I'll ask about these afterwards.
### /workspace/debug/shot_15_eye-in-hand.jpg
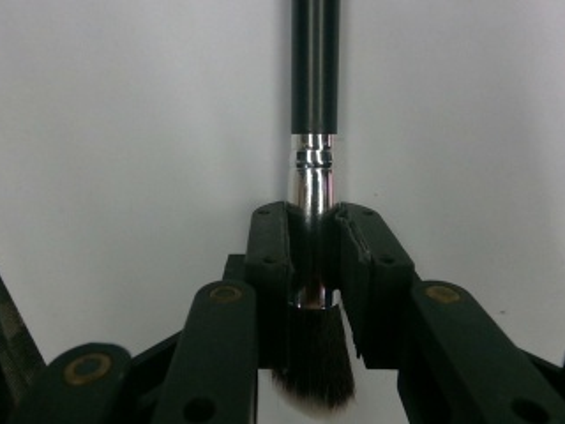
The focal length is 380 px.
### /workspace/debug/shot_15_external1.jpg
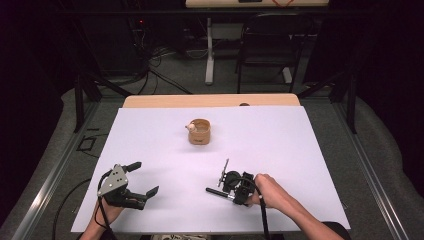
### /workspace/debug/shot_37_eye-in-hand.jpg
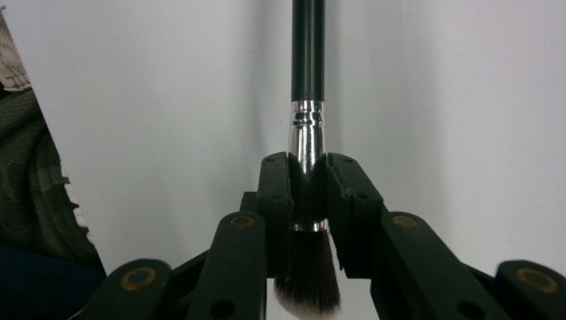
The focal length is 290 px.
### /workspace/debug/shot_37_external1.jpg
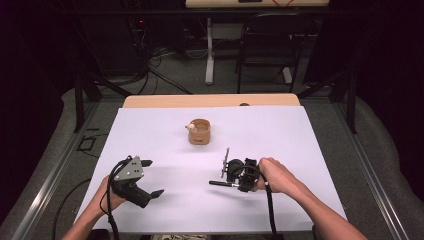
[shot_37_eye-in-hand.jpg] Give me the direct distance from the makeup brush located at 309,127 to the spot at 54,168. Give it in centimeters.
18.7
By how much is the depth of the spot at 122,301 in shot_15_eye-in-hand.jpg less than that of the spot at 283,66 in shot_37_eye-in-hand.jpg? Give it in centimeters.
3.0
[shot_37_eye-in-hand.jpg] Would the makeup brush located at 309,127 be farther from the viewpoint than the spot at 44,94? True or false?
False
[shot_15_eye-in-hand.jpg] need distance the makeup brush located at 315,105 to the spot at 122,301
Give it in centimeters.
7.9
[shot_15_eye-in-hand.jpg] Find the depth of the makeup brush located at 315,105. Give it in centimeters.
8.4
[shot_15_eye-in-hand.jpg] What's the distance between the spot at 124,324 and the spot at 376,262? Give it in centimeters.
8.1
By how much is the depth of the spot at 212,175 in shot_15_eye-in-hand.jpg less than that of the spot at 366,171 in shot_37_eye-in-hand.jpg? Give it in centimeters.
5.1
